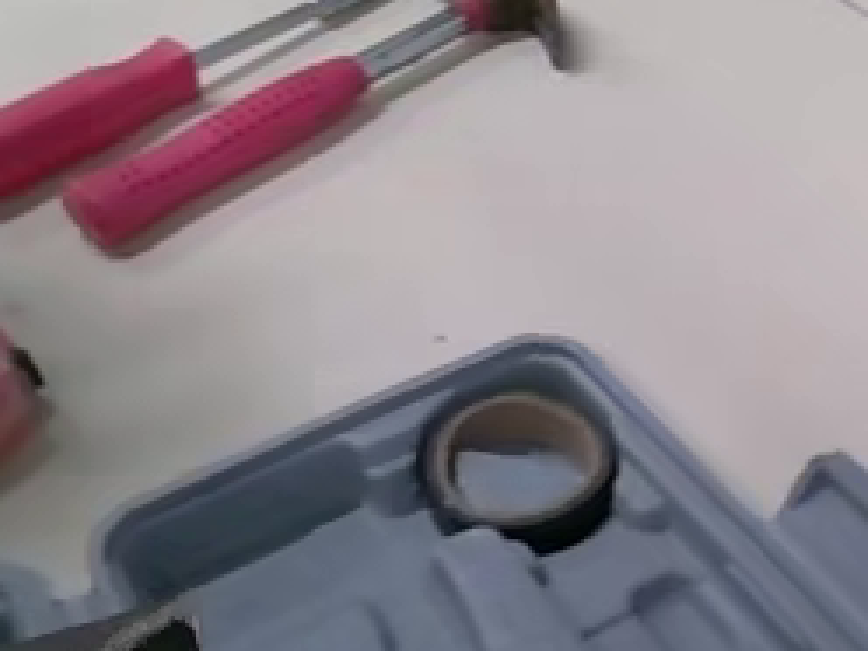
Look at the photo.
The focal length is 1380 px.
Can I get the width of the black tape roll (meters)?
0.044

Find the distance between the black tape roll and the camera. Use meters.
0.307

